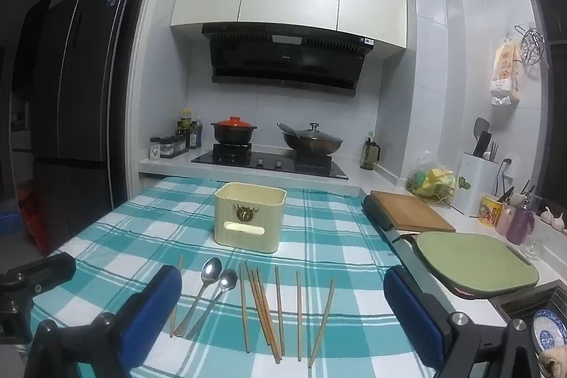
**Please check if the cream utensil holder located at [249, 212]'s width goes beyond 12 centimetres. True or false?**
True.

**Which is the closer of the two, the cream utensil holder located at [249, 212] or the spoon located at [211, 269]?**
I'd say the spoon.

